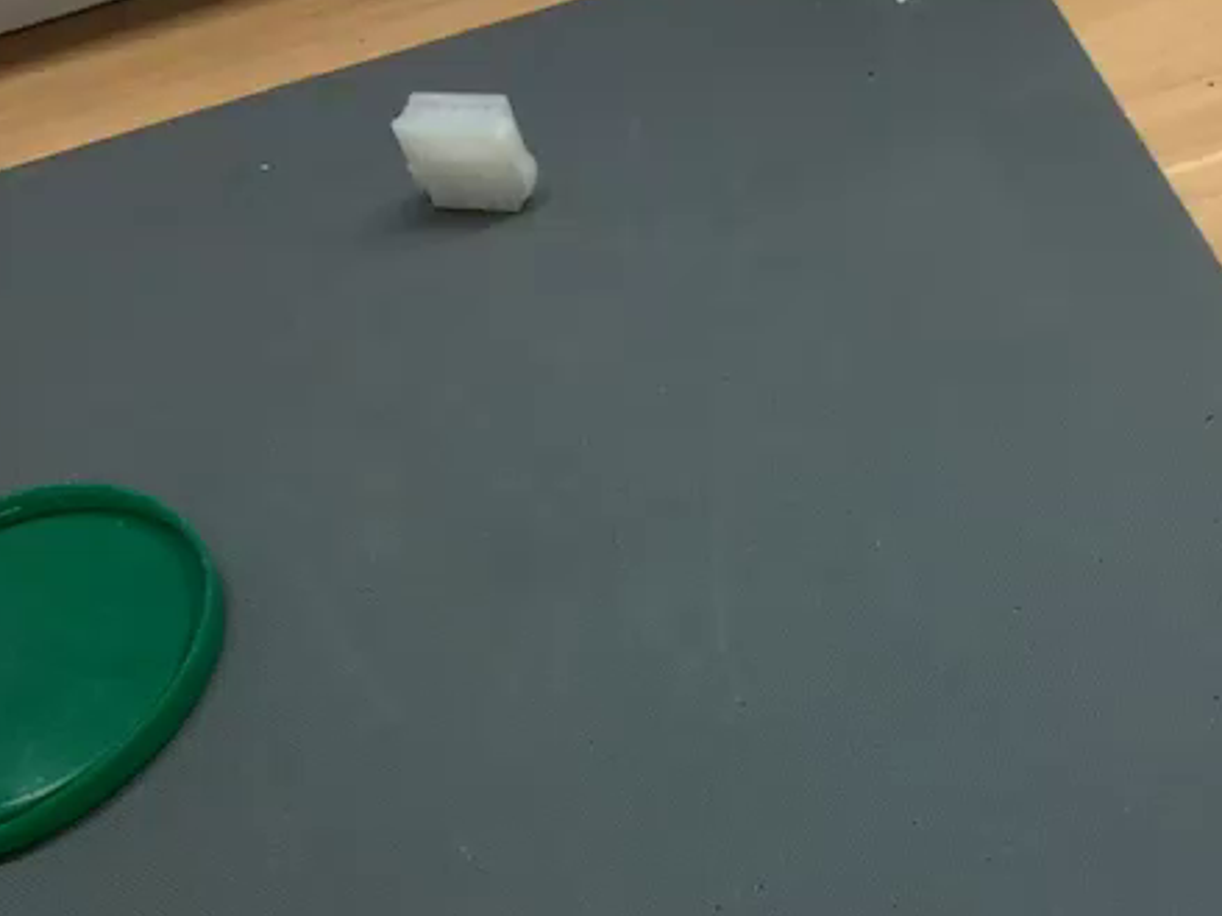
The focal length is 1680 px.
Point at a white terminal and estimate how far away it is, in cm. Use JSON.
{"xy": [463, 148], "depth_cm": 38.7}
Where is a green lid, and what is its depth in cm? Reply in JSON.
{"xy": [68, 613], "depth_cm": 33.5}
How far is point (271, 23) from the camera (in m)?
0.479
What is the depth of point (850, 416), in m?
0.336
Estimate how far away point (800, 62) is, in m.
0.416
